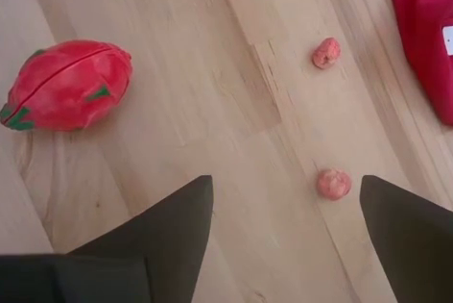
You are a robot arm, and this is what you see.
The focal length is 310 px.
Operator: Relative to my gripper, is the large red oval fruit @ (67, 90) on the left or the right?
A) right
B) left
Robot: B)
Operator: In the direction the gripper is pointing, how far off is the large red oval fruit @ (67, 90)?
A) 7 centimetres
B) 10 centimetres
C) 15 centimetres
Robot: A)
